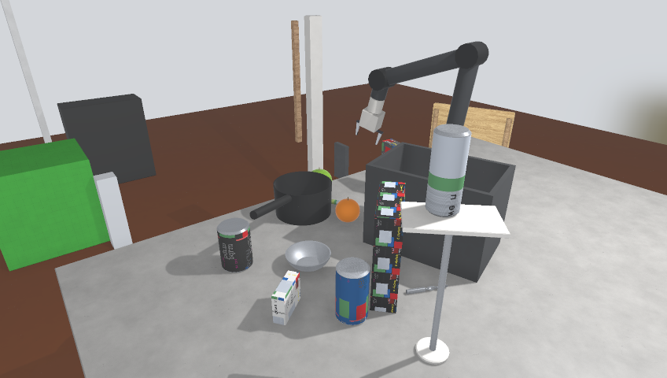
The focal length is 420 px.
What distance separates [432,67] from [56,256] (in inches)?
92.77

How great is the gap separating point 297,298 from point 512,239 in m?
0.610

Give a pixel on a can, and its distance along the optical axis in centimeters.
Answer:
(351, 290), 78.1 centimeters

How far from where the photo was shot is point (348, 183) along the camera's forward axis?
4.691 feet

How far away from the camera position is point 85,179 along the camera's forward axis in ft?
7.780

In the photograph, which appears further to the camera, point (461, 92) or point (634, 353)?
point (461, 92)

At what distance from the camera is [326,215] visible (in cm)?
119.7

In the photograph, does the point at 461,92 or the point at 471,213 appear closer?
the point at 471,213

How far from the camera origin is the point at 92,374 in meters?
0.717

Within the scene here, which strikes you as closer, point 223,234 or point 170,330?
point 170,330

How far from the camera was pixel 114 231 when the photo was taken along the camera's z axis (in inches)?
96.51

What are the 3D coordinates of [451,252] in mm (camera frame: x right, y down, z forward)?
(270, 145, 954)

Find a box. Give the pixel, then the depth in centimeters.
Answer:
(387,247), 79.0 centimeters

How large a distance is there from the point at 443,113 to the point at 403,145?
125.7 cm

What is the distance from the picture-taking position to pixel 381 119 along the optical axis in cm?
151.8

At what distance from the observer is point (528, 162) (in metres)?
1.605

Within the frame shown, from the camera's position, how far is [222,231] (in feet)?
3.062

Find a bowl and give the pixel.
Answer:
(307, 255)

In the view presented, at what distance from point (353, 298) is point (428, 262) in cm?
28.6

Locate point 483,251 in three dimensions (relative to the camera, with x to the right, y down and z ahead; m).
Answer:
(0.329, 0.137, 0.913)
